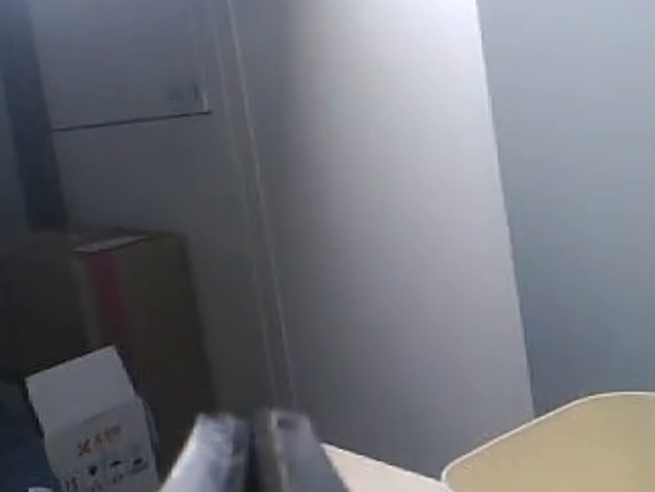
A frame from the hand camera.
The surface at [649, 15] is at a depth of 1.14 metres.
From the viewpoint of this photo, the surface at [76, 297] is 2.03 metres away.
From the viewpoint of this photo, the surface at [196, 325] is 2.21 metres away.
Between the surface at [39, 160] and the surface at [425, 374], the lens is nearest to the surface at [425, 374].
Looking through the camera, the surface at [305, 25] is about 1.72 metres away.
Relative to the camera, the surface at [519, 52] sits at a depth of 1.30 metres.
